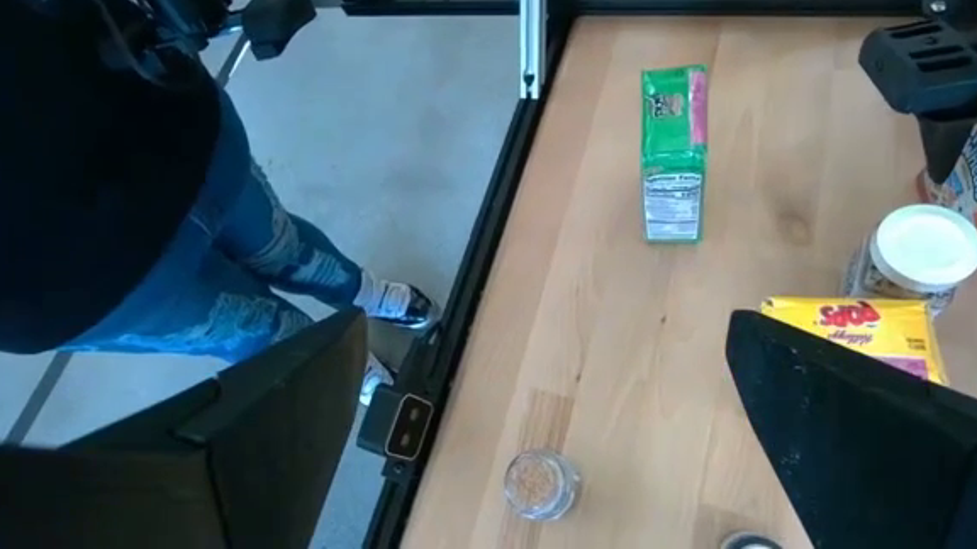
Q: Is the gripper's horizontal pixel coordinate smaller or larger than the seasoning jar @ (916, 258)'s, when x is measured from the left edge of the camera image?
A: smaller
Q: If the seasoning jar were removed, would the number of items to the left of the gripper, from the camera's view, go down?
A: no
